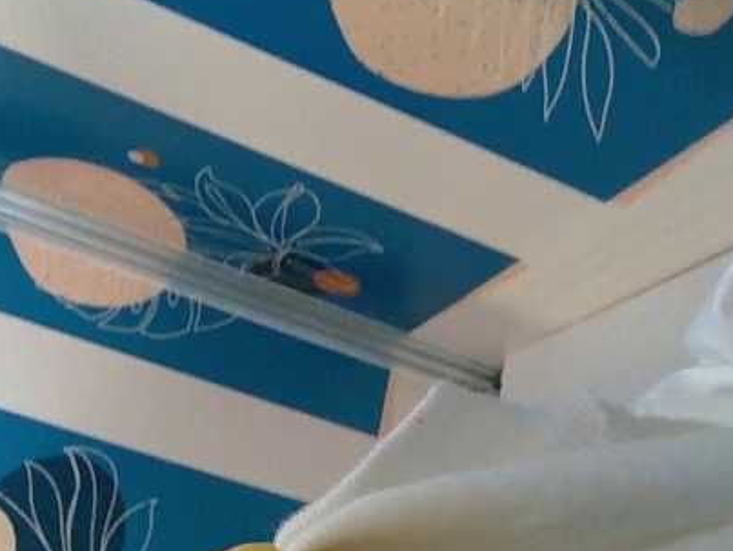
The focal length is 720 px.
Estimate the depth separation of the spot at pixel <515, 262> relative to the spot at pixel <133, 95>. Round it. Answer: ~13 centimetres
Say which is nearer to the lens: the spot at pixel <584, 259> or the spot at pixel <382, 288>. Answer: The spot at pixel <584, 259>
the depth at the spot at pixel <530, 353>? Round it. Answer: ~92 centimetres
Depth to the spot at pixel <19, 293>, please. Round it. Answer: ~81 centimetres
